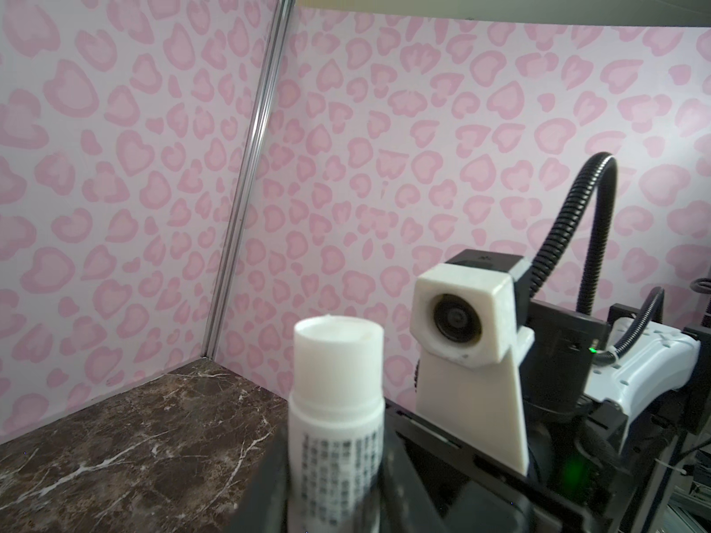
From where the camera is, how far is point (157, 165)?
1.891ft

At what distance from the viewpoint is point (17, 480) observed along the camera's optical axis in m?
0.371

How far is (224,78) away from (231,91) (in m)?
0.033

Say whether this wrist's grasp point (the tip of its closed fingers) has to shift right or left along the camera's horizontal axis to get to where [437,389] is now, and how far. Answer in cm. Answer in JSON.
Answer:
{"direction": "right", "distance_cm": 4.7}

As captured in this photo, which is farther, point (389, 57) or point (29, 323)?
point (389, 57)

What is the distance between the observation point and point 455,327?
124 millimetres

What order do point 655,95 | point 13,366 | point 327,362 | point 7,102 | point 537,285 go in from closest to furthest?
1. point 327,362
2. point 537,285
3. point 7,102
4. point 13,366
5. point 655,95

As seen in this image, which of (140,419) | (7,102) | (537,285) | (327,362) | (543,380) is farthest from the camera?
(140,419)

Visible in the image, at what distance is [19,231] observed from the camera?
1.307 ft

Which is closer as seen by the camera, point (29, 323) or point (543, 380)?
point (543, 380)

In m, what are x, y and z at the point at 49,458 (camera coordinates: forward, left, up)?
(0.412, 0.459, -0.270)

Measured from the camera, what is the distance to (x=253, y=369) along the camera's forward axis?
84.2 cm

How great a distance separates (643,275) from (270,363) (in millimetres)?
858

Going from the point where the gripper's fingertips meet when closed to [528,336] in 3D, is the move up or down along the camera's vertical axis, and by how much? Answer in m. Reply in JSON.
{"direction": "up", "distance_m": 0.022}

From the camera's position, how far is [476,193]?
27.64 inches

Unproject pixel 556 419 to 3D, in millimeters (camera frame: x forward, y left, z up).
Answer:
(181, -114, -82)

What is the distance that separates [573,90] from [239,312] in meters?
0.937

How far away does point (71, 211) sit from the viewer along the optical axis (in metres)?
0.456

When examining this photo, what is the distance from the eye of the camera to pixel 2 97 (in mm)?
353

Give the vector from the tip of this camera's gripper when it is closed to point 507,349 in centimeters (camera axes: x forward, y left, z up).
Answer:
(2.2, -6.4, 2.2)

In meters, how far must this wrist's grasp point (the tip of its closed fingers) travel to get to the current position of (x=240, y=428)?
0.618

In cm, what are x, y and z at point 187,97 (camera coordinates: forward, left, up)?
(60.1, 35.6, 33.3)

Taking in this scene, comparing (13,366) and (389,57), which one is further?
(389,57)

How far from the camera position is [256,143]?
80.0 cm

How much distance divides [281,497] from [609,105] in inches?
33.45

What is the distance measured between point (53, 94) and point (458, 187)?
0.745 meters

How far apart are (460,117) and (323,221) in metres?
0.395
